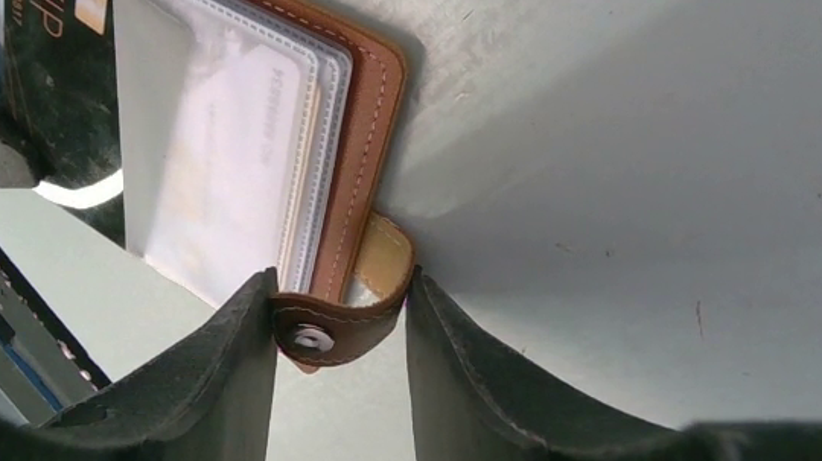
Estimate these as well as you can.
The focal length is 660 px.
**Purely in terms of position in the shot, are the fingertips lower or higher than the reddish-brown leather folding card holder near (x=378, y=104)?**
Lower.

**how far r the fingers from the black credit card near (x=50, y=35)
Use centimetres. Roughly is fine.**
Approximately 10 cm.

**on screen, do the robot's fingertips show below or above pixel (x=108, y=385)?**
Above.

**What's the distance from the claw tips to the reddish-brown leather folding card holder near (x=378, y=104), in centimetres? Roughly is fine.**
Approximately 4 cm.

